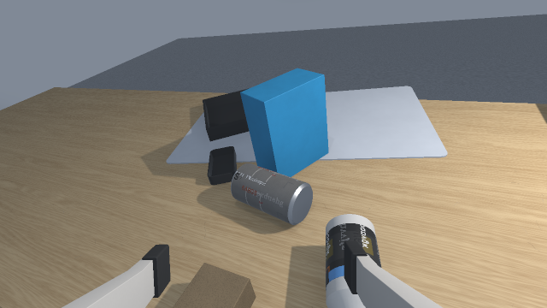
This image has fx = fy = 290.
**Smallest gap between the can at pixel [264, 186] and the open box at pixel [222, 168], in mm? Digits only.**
46

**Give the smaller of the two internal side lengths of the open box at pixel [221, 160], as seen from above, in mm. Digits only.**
48

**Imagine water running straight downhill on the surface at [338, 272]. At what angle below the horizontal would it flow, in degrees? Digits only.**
34

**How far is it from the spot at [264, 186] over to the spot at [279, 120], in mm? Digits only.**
110

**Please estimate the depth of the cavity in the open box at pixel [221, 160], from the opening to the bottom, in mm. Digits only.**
17

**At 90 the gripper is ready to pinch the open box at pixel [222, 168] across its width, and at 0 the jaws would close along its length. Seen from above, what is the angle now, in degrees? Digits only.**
84

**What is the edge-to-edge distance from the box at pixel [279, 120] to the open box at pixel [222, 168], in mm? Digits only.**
43

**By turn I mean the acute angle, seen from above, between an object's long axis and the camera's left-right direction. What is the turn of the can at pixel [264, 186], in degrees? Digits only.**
36

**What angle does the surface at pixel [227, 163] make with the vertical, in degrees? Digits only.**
90

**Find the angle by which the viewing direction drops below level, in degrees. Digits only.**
34

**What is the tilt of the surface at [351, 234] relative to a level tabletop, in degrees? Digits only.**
0

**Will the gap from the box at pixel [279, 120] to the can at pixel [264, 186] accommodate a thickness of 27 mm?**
No

